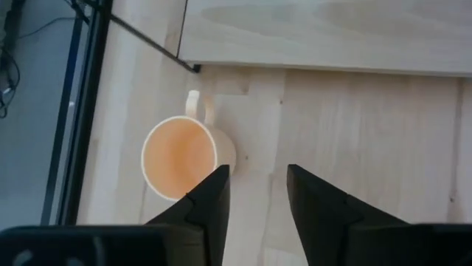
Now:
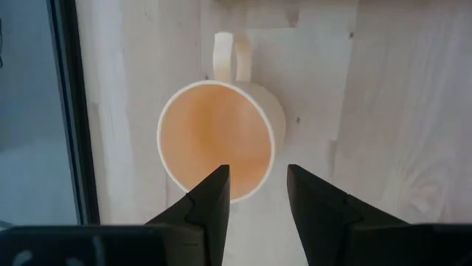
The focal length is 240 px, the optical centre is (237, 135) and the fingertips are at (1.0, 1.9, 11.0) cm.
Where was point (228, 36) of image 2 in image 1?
[196, 92]
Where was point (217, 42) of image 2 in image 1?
[190, 95]
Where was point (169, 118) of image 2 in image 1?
[152, 145]
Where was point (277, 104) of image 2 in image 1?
[231, 144]
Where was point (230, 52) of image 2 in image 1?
[196, 101]
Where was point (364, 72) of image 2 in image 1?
[290, 126]
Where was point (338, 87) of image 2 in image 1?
[273, 135]
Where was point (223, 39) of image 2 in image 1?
[193, 93]
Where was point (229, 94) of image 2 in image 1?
[195, 128]
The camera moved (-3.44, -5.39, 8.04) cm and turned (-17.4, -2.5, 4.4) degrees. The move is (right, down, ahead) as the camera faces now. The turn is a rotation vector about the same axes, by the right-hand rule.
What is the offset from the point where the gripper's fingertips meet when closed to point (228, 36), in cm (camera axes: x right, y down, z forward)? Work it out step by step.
Same point in image 1: (196, 92)
Lens distortion: small
With the camera's turn undone = (196, 92) rotated by (17.4, 2.5, -4.4) degrees = (196, 14)
Parallax in x = 196 - 228 = -32 px
Pixels from centre = 196 - 237 = -41 px
Depth = (focal length * move right - pixels from centre * move ahead) / parallax = (240 * (-3.44) - (-41) * 8.04) / (-32) = (-825.6 - (-329.64)) / (-32) = -495.96 / (-32) = 15.5 cm
Right of the camera = (x - centre x) * depth / focal length = (228 - 237) * 15.5 / 240 = -0.6 cm
Down from the camera = (y - centre y) * depth / focal length = (36 - 135) * 15.5 / 240 = -6.4 cm
Offset = (right, down, depth) - fingertips = (-0.6, -6.4, 15.5) - (1.0, 1.9, 11.0) = (-1.6, -8.3, 4.5) cm
Is that point where the fingertips would close? no
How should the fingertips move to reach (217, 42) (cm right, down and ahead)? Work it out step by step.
Same point in image 1: (190, 95)
Lens distortion: small
With the camera's turn undone = (190, 95) rotated by (17.4, 2.5, -4.4) degrees = (190, 18)
Parallax in x = 190 - 217 = -27 px
Pixels from centre = 190 - 237 = -47 px
Depth = (focal length * move right - pixels from centre * move ahead) / parallax = (240 * (-3.44) - (-47) * 8.04) / (-27) = (-825.6 - (-377.88)) / (-27) = -447.72 / (-27) = 16.6 cm
Right of the camera = (x - centre x) * depth / focal length = (217 - 237) * 16.6 / 240 = -1.4 cm
Down from the camera = (y - centre y) * depth / focal length = (42 - 135) * 16.6 / 240 = -6.4 cm
Offset = (right, down, depth) - fingertips = (-1.4, -6.4, 16.6) - (1.0, 1.9, 11.0) = (-2.4, -8.3, 5.6) cm
Is that point where the fingertips would close? no
